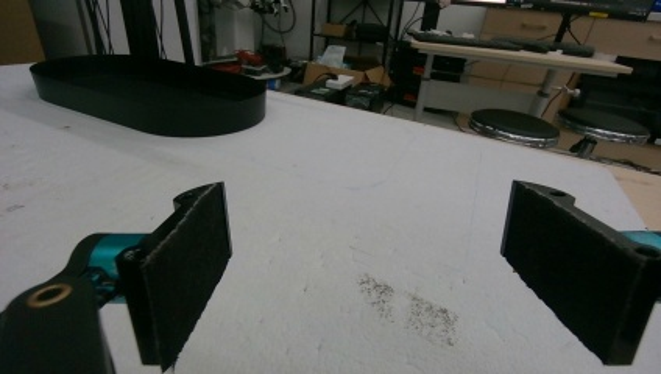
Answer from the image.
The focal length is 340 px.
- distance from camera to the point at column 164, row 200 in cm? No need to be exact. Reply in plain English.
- Looks like 23 cm.
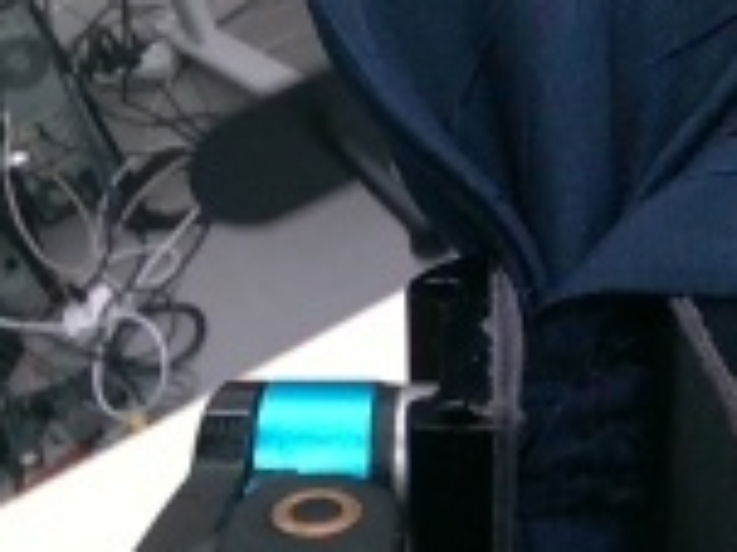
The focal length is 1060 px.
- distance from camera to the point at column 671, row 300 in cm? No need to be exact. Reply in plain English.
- Looks like 9 cm.
